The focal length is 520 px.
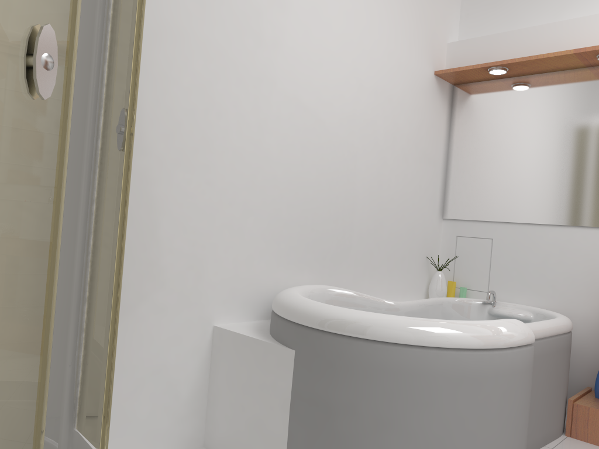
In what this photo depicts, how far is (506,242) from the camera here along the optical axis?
3138mm

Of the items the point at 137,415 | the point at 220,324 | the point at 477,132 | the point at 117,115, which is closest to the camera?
the point at 117,115

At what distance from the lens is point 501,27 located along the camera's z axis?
3.24m

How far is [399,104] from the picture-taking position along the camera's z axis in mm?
2972

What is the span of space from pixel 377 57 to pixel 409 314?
1.38 m

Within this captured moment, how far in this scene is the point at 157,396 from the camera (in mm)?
1907

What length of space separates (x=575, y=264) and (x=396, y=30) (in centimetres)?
164

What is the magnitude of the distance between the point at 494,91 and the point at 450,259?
1.09 meters

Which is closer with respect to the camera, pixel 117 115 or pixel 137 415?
pixel 117 115

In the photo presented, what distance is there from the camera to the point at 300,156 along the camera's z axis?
2.39m

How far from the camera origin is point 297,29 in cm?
233

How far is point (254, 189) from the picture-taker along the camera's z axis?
2196 millimetres

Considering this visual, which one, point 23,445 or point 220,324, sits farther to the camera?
point 220,324

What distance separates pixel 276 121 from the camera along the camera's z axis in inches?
89.3

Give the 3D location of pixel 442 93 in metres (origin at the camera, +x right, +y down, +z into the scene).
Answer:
(0.92, -0.84, 3.33)

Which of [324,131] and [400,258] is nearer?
[324,131]

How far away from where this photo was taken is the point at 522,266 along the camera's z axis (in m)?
3.07

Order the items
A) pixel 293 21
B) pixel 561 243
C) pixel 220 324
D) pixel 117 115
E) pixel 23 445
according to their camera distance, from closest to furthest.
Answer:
pixel 23 445, pixel 117 115, pixel 220 324, pixel 293 21, pixel 561 243

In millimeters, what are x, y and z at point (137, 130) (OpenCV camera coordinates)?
(-559, -325, 1787)

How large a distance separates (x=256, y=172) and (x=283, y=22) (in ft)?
2.21

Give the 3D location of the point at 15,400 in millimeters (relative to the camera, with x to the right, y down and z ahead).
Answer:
(-420, 260, 768)

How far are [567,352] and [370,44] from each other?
6.02 feet

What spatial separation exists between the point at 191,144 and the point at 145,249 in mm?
430
